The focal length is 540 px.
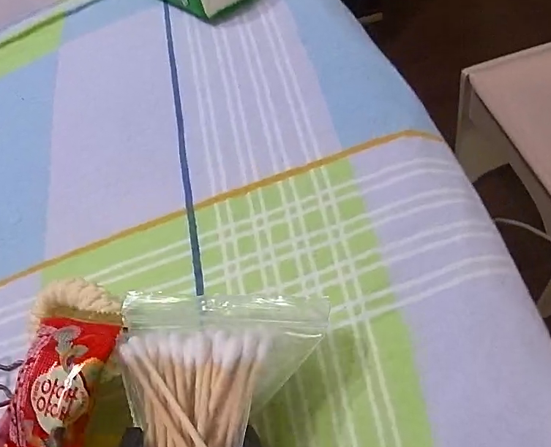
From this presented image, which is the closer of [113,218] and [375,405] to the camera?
[375,405]

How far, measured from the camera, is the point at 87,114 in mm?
292

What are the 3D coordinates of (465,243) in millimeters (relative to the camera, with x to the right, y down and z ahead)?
(76, 6, 211)

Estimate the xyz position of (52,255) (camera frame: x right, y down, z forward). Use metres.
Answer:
(-0.106, 0.013, 0.245)

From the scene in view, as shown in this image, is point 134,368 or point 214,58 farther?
point 214,58

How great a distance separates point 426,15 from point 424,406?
137.4 centimetres

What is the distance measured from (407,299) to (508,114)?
66.0 cm

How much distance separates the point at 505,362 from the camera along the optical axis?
0.602 feet

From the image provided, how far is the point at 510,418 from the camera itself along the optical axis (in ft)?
0.565

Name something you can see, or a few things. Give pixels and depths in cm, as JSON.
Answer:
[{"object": "white stool", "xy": [550, 118], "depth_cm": 73.9}]

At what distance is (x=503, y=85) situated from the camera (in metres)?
0.783

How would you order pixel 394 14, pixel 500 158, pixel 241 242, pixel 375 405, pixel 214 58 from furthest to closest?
pixel 394 14 > pixel 500 158 > pixel 214 58 > pixel 241 242 > pixel 375 405

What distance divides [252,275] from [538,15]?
1.467 meters

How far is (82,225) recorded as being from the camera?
0.251 m

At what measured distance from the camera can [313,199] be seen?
0.233 meters

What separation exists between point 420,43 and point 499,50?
20.5cm

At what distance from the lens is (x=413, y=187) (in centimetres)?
22.8

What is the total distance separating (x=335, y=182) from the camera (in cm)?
23.5
